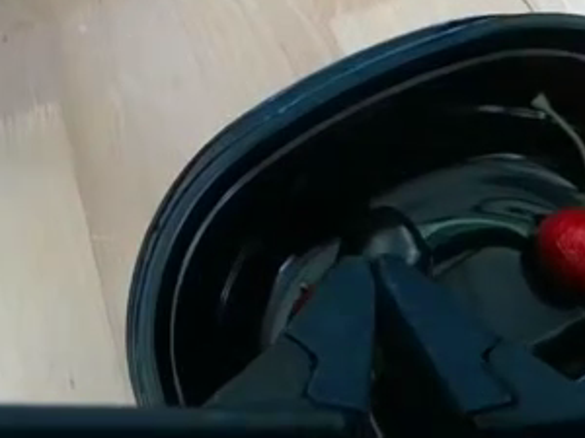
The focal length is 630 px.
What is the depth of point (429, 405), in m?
0.07
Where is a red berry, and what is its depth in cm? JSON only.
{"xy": [582, 246], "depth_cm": 16.8}
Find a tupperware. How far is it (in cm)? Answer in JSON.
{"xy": [195, 215], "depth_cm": 15.4}
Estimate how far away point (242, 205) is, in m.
0.16
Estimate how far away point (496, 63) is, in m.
0.17
